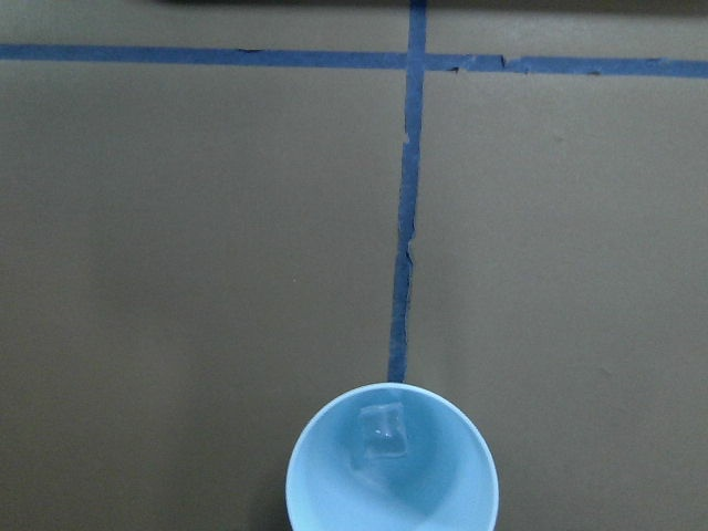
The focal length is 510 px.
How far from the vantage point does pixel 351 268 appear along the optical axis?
27.9cm

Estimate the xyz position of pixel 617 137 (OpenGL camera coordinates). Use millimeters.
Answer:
(141, 68, -275)

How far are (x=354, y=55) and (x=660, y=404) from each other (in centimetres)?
24.8

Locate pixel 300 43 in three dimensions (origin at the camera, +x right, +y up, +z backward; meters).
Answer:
(-0.031, 0.126, -0.293)

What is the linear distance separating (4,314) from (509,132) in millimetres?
301

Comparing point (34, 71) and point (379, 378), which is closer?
point (379, 378)

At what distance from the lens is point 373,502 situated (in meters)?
0.25

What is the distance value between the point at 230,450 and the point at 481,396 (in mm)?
136

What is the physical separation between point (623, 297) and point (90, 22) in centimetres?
34.0

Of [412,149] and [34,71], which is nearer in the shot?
[412,149]

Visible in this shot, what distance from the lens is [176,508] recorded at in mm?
273

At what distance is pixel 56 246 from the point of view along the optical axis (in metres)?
0.29

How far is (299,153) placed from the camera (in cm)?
28.7

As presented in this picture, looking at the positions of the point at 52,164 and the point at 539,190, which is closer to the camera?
the point at 539,190

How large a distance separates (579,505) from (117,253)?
0.28 metres

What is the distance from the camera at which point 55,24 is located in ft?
1.00

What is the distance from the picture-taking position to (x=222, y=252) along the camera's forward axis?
0.933ft

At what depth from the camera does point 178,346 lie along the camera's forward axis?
0.922 feet

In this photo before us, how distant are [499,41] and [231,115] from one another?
6.14 inches

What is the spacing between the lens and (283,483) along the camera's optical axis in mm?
270

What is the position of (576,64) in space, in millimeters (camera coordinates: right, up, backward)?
(122, 109, -281)
